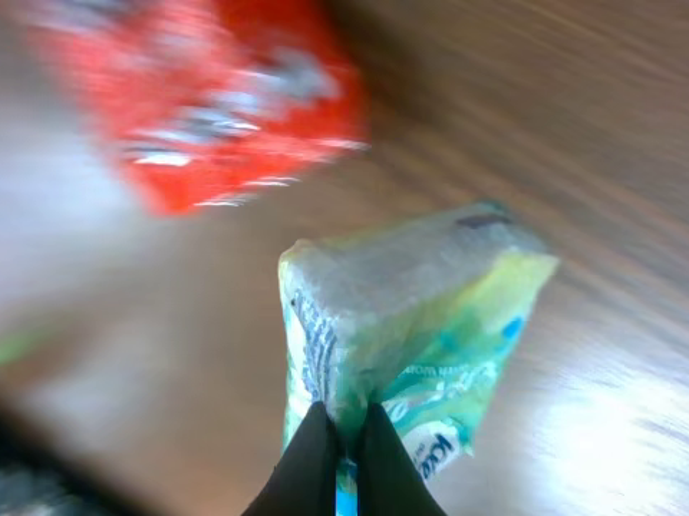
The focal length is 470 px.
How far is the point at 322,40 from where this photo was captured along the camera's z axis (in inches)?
6.23

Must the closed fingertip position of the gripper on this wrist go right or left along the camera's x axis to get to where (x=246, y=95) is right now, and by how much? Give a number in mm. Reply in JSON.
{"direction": "left", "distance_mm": 34}

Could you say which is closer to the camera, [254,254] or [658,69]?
[658,69]

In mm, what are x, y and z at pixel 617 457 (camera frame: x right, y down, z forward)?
(117, 86, 198)

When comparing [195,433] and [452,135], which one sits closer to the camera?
[452,135]

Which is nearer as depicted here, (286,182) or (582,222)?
(582,222)

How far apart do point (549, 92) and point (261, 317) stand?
0.158m

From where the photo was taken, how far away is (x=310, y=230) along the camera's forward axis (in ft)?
0.665

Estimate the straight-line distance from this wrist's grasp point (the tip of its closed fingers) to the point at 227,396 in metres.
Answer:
0.187

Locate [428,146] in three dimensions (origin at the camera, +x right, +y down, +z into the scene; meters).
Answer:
(0.031, -0.041, 0.172)

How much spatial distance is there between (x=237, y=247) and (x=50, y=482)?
0.908 feet

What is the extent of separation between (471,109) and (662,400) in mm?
136

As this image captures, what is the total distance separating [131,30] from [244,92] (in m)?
0.044

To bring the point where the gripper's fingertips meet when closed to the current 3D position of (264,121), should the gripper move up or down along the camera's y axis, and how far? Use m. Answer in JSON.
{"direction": "up", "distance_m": 0.083}

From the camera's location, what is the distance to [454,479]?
0.233 meters

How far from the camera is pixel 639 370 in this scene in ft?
0.590

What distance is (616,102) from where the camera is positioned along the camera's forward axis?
0.483ft

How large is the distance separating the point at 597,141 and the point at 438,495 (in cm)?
18.8

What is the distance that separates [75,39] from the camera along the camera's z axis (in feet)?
0.543

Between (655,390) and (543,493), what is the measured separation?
0.250 ft

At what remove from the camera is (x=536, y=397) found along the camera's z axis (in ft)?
0.655

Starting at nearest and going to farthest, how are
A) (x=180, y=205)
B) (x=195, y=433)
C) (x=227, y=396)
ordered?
(x=180, y=205) < (x=227, y=396) < (x=195, y=433)

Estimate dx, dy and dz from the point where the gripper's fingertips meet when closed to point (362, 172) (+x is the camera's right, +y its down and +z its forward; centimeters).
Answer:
(0.7, -6.8, 8.9)

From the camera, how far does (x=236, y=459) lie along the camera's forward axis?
0.934 feet

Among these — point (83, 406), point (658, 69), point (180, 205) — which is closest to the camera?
point (658, 69)

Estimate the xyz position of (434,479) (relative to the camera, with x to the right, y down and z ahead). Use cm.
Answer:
(4.6, 11.3, 23.7)

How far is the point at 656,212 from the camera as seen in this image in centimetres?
15.6
